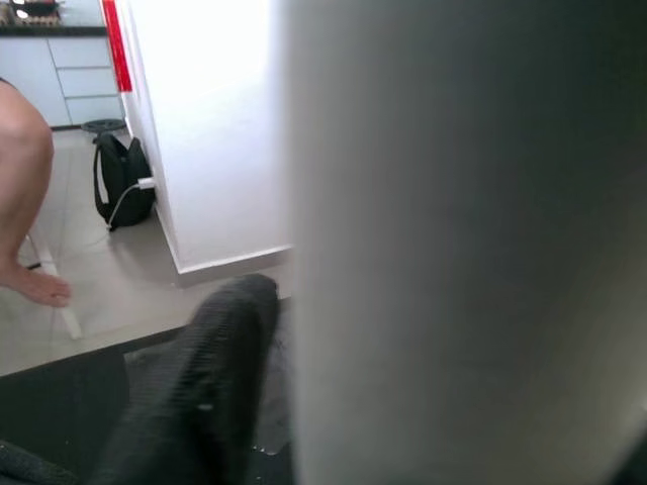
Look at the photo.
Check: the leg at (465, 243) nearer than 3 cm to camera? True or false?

False.

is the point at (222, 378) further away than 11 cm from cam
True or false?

False.

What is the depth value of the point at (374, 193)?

Roughly 6.3 cm.

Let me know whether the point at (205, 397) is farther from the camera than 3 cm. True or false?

True.

